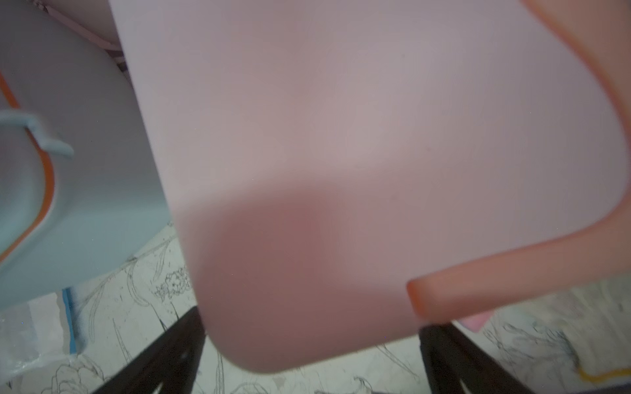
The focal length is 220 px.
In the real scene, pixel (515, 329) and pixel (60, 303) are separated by 0.492 meters, point to point.
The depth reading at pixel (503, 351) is 0.200 meters.
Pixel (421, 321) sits 0.075 meters from the camera.
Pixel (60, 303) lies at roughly 0.269 meters from the camera.
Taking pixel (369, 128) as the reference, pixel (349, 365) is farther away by 0.148 meters.
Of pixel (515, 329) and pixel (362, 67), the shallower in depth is pixel (362, 67).
